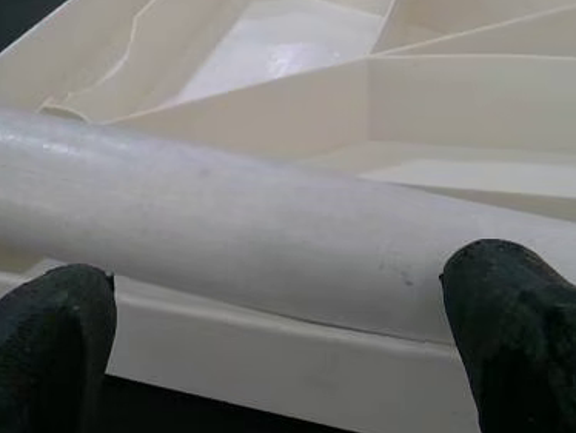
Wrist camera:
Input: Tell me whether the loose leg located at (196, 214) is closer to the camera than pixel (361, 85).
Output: yes
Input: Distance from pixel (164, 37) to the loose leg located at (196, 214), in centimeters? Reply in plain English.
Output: The segment joining the loose leg located at (196, 214) and pixel (164, 37) has a length of 18.6 centimeters.
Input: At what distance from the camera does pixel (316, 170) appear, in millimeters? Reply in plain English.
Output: The estimated depth of pixel (316, 170) from the camera is 132 millimeters.
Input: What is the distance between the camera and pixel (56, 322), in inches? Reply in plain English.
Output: In this image, the depth of pixel (56, 322) is roughly 2.9 inches.
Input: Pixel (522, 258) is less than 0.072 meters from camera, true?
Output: no
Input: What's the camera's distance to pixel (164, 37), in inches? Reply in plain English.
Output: Pixel (164, 37) is at a depth of 11.4 inches.
